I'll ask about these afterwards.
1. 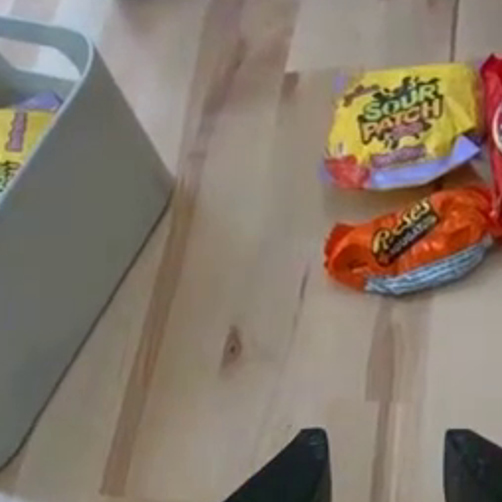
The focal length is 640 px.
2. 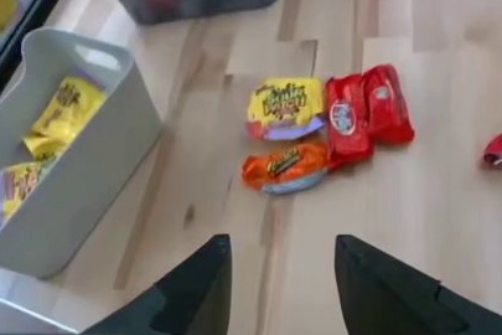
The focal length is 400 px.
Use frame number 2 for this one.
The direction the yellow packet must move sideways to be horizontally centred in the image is right.
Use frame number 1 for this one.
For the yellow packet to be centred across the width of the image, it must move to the left.
